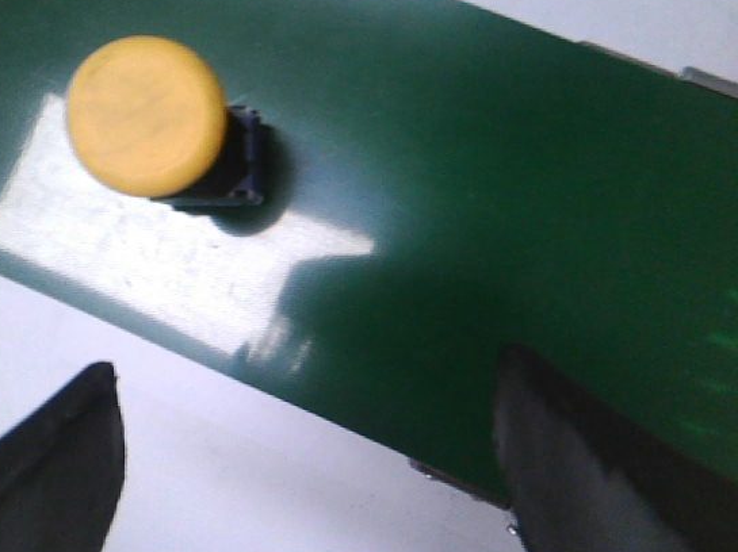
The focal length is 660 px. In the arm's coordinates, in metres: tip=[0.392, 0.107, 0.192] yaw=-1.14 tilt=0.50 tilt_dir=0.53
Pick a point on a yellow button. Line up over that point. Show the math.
Yellow button: at (146, 104)
Going straight down, the gripper lands at: (334, 363)
Error right in the image: about -0.034 m
Error up in the image: about 0.058 m
Image right, in the arm's axes = (cos(yaw), sin(yaw)) = (cos(-1.14), sin(-1.14)) = (0.418, -0.909)
Image up, in the arm's axes = (-sin(yaw), cos(yaw)) = (0.909, 0.418)
Move = error right * image right + error up * image up = -0.034 * (0.418, -0.909) + 0.058 * (0.909, 0.418) = (0.039, 0.055) m
Target = tip + move = (0.392, 0.107) + (0.039, 0.055) = (0.431, 0.162) m
Distance to move = sqrt(0.039^2 + 0.055^2) = 0.067 m
Lined up before the move (within 0.02 m)? 0.067 >= 0.02, so no
